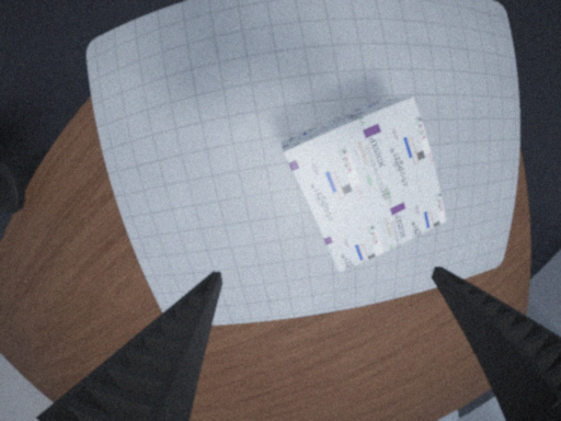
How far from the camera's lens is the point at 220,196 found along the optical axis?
29.2 cm

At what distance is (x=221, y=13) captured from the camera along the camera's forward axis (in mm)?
220

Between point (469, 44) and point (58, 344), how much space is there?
37.38 inches

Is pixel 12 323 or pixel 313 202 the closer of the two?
pixel 313 202

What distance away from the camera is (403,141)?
198 mm

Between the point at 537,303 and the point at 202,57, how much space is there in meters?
2.448

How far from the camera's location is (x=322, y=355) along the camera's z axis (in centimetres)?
39.2

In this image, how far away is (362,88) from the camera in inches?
9.89

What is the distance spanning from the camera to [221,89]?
0.250m

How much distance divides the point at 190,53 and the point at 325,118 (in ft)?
0.534

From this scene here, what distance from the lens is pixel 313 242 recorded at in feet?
1.030

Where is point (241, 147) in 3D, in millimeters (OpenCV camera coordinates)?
(-41, -67, 273)

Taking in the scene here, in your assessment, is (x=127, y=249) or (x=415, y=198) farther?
(x=127, y=249)

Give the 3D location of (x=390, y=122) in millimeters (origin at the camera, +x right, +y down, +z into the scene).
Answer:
(89, -71, 192)

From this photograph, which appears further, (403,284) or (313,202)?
(403,284)

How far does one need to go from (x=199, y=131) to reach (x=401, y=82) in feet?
0.749

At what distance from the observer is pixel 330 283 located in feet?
1.103
